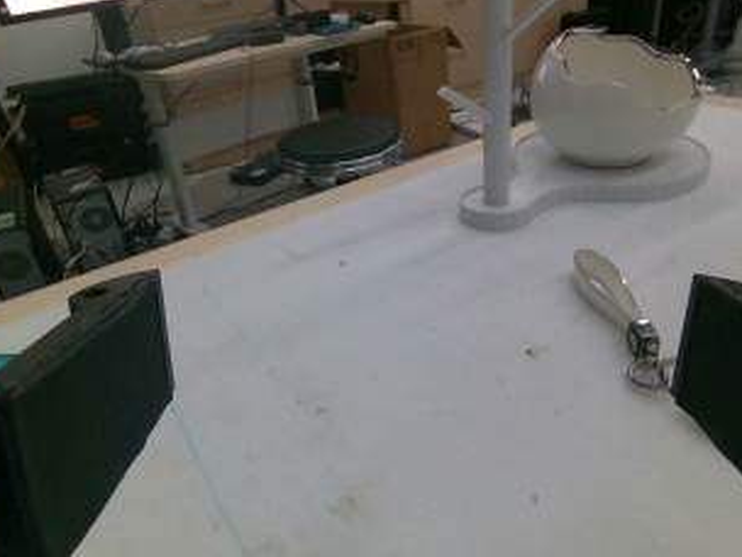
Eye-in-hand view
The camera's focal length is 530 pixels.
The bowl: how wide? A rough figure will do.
approx. 13 cm

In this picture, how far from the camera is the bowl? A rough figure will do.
approx. 40 cm

